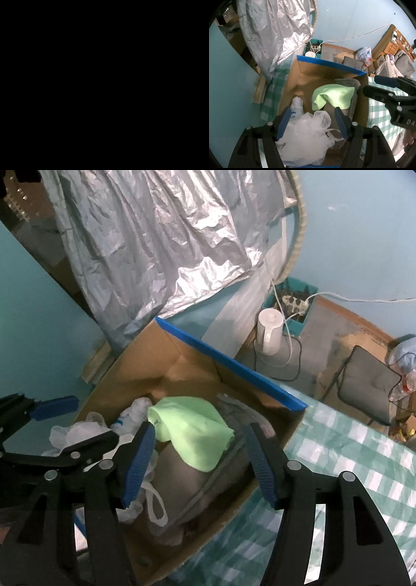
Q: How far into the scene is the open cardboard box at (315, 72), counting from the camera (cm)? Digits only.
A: 27.8
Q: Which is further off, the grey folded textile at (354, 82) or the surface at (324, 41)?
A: surface at (324, 41)
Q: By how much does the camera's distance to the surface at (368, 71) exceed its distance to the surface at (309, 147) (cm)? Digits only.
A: 89.9
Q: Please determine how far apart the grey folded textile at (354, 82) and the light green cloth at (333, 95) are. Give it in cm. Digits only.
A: 8.1
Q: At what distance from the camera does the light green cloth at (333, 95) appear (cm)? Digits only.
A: 18.5
